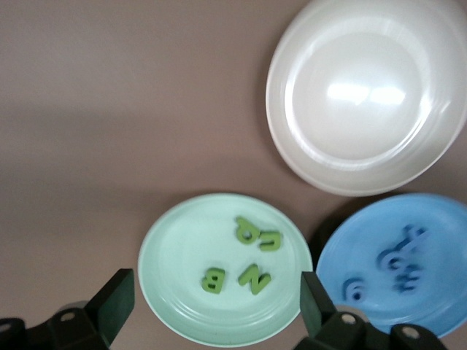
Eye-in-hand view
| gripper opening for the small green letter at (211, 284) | 2.2 cm. |
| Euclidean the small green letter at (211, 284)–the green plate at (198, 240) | 6.0 cm. |
